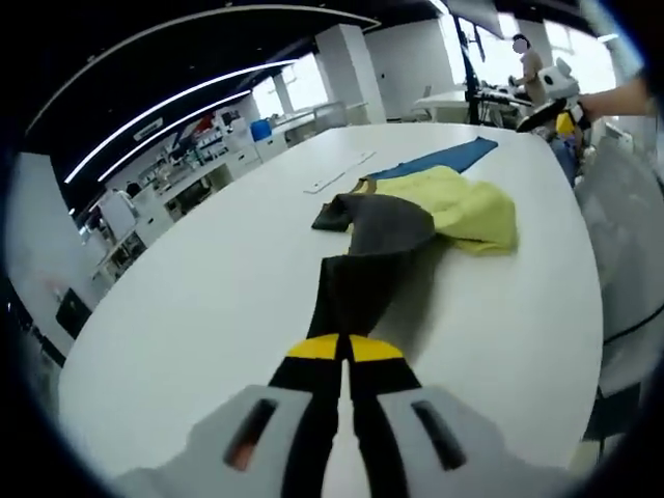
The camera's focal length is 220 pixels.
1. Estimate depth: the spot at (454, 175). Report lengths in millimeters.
364
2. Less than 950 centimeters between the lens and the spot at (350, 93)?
yep
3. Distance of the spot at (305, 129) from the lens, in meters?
2.964
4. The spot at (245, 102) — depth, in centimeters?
565.8
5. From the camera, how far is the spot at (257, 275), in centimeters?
33.2
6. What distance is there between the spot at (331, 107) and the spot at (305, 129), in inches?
24.0
